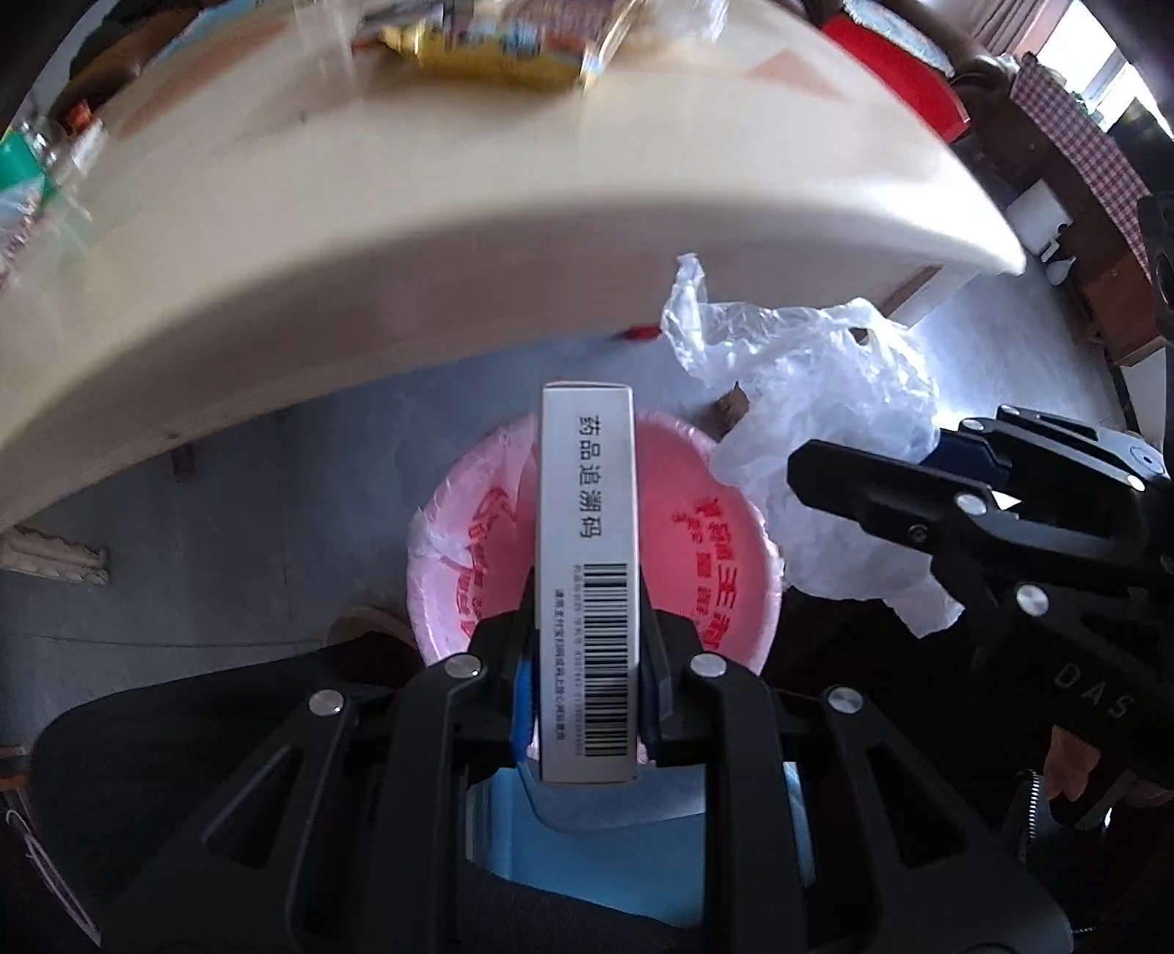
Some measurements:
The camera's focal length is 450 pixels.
1. Compare the white medicine box at (x=588, y=529) with the pink-lined trash bin at (x=720, y=558): which one is closer to the camera?
The white medicine box is nearer.
2. I'd like to know the width of the white medicine box at (x=588, y=529). Measure in cm. A rough figure will do.
Probably around 2 cm.
